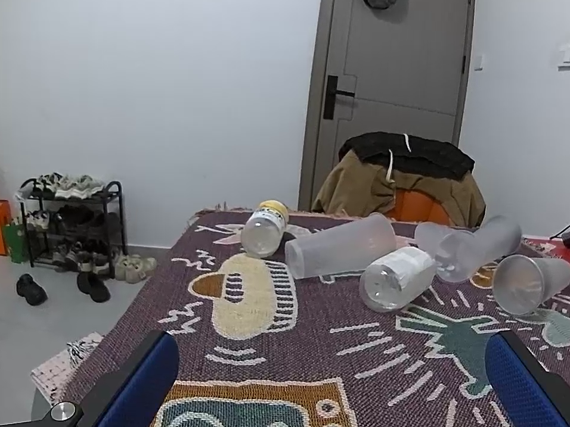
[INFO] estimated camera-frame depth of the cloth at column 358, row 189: 132 centimetres.
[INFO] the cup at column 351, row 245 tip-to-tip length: 17 centimetres.
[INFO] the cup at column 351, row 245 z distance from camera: 53 centimetres.
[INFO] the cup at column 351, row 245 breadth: 7 centimetres.
